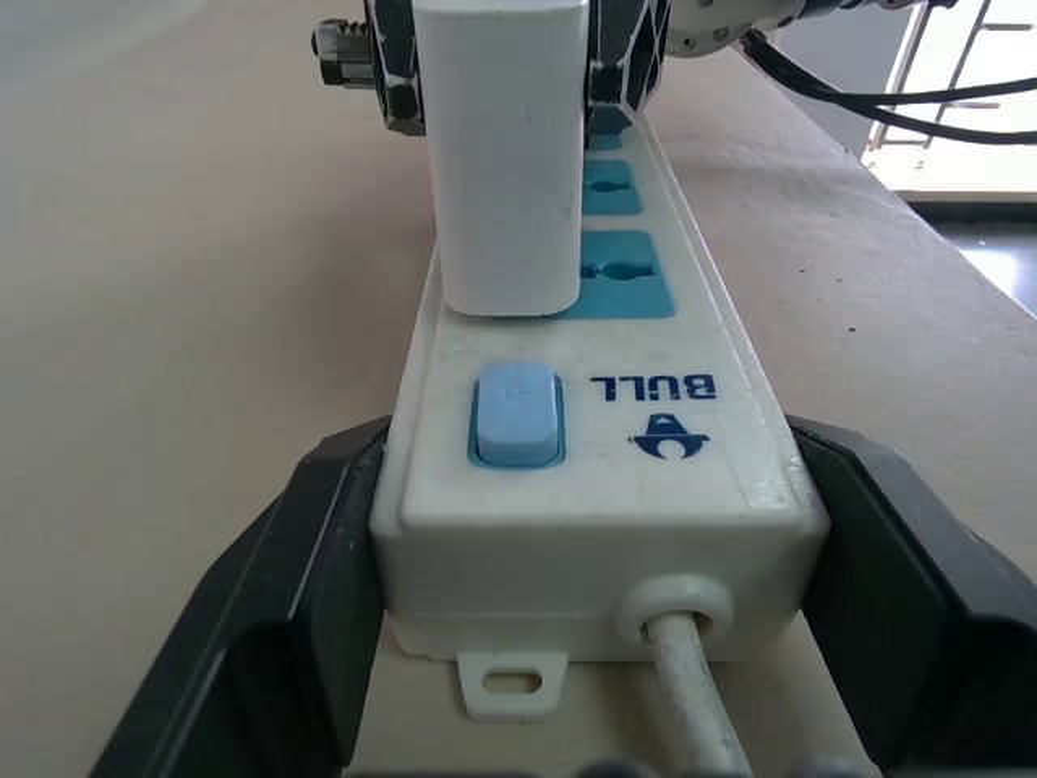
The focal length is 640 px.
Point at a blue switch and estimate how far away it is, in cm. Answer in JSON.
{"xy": [514, 417], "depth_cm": 8.4}
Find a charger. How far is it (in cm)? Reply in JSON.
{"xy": [498, 153], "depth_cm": 8.7}
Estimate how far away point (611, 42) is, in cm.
9.2
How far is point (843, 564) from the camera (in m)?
0.07
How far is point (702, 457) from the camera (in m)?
0.08
